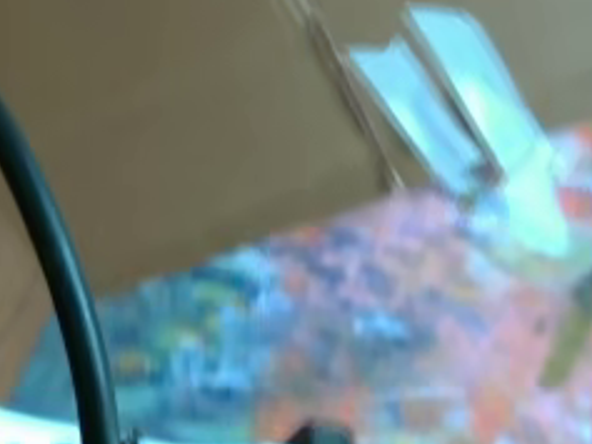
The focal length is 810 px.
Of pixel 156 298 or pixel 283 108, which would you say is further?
pixel 156 298

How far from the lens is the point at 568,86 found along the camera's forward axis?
863mm

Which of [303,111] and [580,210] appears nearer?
[303,111]

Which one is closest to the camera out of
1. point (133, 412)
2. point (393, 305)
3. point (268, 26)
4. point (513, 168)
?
point (268, 26)

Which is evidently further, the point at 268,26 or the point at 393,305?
the point at 393,305

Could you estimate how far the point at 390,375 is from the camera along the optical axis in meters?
1.088

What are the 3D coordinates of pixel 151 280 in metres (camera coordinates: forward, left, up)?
(1.005, 0.181, -0.073)

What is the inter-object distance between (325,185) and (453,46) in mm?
197

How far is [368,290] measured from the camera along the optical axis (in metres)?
1.019

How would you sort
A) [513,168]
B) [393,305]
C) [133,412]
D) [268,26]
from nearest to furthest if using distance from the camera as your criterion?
[268,26], [513,168], [393,305], [133,412]

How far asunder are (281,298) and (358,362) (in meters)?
0.136

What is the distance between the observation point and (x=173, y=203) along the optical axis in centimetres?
94.3

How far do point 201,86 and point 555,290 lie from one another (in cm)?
46.9

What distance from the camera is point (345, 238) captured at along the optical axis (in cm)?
98.2

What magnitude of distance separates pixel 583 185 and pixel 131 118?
0.484 m

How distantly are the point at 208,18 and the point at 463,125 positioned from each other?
0.283 meters

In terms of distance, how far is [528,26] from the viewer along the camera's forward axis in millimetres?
834

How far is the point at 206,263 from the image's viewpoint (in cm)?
100.8

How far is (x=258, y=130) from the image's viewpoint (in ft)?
2.935

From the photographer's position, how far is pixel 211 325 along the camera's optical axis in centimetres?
105.8

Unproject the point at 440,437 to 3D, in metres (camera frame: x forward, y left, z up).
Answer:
(1.139, -0.182, -0.283)

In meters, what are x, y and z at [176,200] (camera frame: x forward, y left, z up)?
(0.942, 0.140, 0.025)

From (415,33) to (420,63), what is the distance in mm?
32
